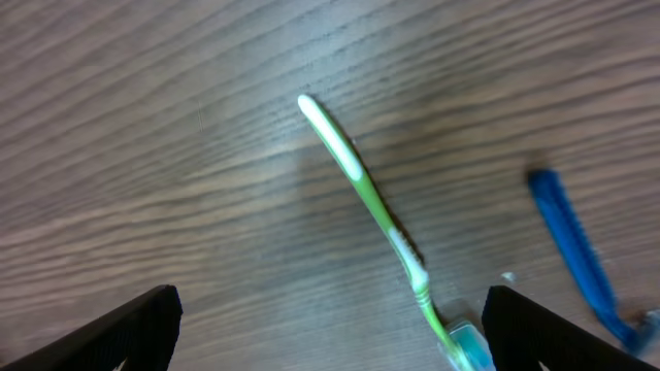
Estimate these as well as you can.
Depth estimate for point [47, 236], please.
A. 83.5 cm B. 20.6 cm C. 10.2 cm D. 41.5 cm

B.

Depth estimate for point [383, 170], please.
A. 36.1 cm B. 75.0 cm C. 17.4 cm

C.

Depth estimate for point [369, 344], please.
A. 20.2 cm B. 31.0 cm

A.

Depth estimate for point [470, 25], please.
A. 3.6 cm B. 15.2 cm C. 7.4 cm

B.

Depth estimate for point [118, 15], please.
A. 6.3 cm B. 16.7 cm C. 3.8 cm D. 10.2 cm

B.

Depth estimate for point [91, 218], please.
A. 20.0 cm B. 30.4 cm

A.

